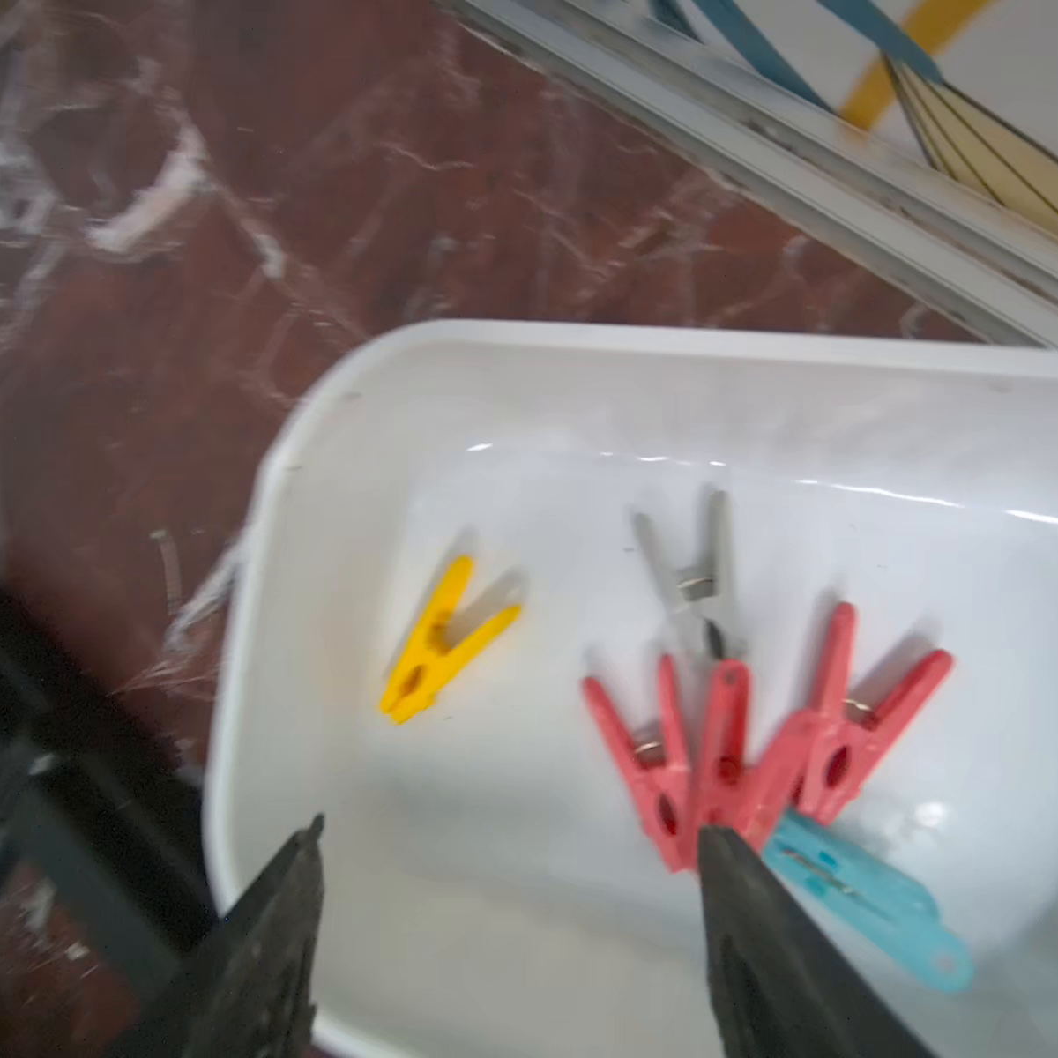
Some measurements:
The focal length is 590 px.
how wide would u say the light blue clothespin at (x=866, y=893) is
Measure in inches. 0.8 in
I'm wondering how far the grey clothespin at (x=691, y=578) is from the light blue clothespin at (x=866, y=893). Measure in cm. 8.7 cm
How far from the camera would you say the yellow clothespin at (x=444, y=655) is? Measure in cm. 19.5 cm
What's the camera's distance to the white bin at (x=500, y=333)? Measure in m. 0.143 m
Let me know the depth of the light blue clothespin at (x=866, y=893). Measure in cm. 15.5 cm
